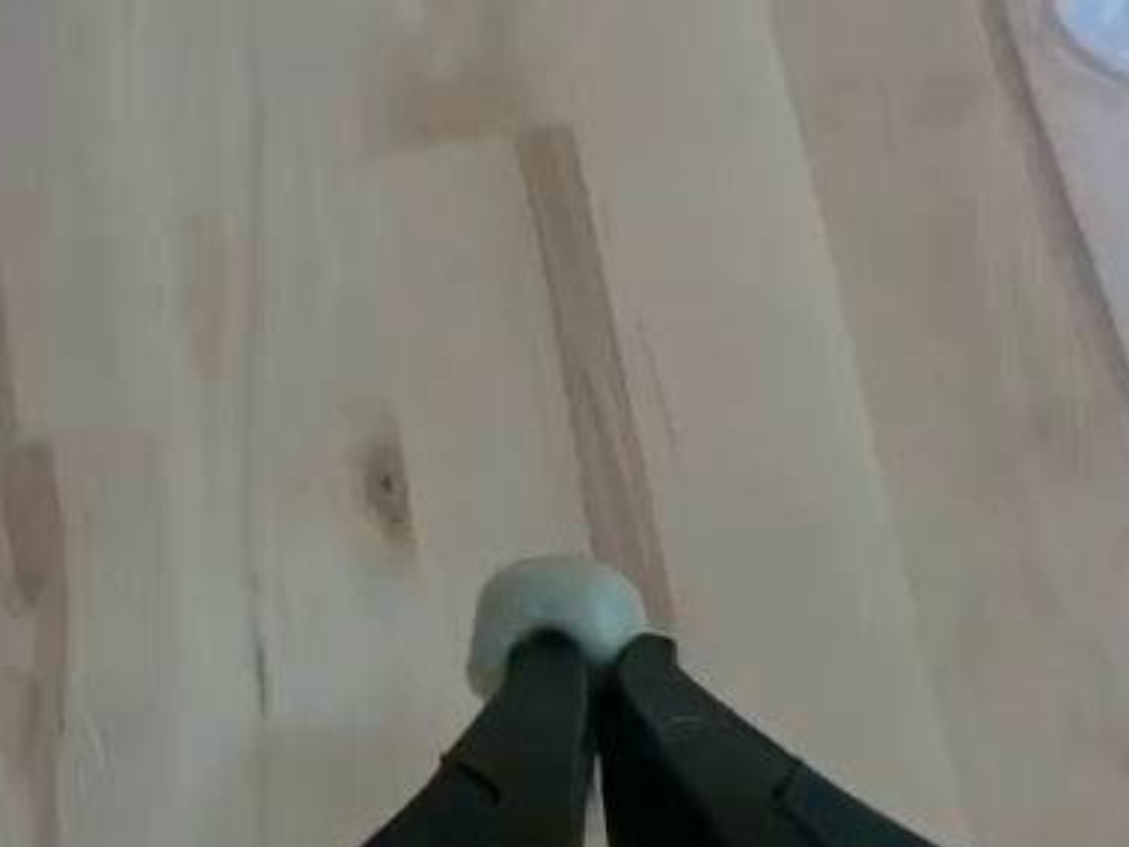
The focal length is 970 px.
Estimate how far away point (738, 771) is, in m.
0.074
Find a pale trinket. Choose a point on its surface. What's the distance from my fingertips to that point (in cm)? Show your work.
Where the fingertips would meet: pixel (610, 692), depth ≈ 10.9 cm
Pale trinket: pixel (557, 613), depth ≈ 10.5 cm
Ahead = object depth − fingertip depth = 10.5 − 10.9 = -0.4 cm
Right of the fingertips ≈ -0.6 cm
Down from the fingertips ≈ -0.9 cm
Distance = √(ahead² + right² + down²) = √((-0.4)² + (-0.6)² + (-0.9)²) = 1.2 cm
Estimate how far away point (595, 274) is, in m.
0.187
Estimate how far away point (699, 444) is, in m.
0.181
